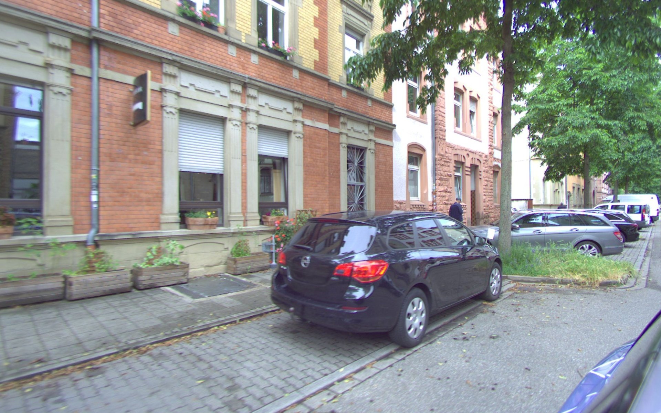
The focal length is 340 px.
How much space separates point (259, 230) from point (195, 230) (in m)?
1.59

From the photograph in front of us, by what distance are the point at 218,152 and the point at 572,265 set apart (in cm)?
794

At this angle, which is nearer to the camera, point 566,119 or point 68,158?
point 68,158

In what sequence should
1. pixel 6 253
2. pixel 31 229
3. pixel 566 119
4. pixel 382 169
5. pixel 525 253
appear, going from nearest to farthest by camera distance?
pixel 6 253 → pixel 31 229 → pixel 525 253 → pixel 382 169 → pixel 566 119

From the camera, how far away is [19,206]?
17.9 ft

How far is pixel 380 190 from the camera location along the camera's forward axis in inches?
475

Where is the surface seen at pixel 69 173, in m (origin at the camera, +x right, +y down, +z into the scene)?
(-4.28, -0.46, 5.69)

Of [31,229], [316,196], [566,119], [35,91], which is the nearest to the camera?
[31,229]

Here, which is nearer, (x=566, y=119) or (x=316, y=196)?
(x=316, y=196)

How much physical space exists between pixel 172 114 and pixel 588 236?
424 inches

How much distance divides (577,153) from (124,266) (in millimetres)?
19714

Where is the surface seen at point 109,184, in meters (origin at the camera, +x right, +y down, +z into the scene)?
(-3.83, -0.30, 6.05)

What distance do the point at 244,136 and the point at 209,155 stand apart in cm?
93

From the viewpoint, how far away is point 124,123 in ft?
20.4

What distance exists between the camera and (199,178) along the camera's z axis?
1274 cm

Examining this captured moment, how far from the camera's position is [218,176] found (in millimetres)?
8035

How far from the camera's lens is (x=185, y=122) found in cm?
723

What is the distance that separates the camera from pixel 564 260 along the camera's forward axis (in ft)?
26.1

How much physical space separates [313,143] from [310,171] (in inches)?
30.1

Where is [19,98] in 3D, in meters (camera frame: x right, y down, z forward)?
(-7.04, -2.30, 7.83)

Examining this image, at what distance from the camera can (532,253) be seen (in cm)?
776

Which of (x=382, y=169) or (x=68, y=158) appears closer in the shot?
(x=68, y=158)

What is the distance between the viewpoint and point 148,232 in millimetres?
6401
